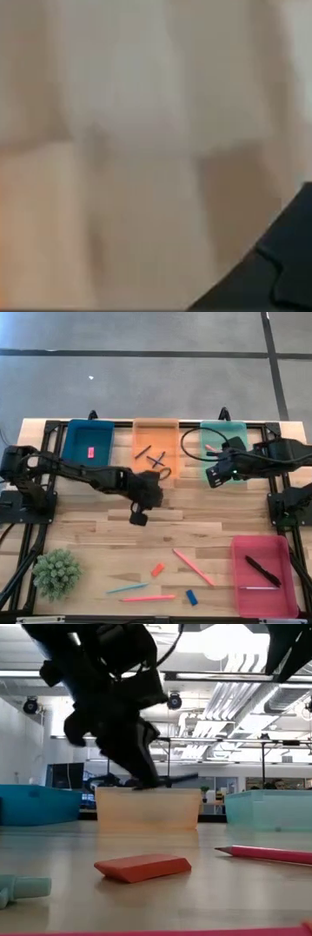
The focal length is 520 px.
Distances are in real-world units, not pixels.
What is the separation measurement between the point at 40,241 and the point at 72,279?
0.73 inches

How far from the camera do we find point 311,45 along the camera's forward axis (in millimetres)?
183

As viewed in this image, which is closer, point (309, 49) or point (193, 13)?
point (309, 49)

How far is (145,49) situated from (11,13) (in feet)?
0.203

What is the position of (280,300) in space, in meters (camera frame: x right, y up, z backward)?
(0.015, -0.017, -0.061)

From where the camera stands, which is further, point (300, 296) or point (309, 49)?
point (309, 49)

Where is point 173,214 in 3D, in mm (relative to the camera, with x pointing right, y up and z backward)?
(7, -20, -189)

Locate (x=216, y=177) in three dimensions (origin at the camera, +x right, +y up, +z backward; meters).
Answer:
(0.021, -0.008, -0.186)

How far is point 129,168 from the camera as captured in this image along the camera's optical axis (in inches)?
7.84

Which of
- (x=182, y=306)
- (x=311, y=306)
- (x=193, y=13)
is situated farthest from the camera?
(x=193, y=13)

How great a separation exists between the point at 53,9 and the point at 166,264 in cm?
11.4

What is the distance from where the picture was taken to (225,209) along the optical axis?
183 mm

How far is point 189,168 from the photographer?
19.1 centimetres

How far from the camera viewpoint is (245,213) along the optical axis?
0.590 ft

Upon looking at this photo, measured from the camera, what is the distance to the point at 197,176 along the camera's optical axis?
0.620 feet

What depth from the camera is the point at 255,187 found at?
0.180 meters

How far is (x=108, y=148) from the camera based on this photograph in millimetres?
204

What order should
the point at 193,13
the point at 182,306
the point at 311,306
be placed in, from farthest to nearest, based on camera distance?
the point at 193,13, the point at 182,306, the point at 311,306

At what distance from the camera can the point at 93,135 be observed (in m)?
0.207

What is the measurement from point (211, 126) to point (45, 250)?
0.073 m

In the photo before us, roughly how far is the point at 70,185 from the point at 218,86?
6.5 centimetres

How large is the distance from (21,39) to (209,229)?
0.365 ft

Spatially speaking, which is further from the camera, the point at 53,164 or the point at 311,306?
the point at 53,164
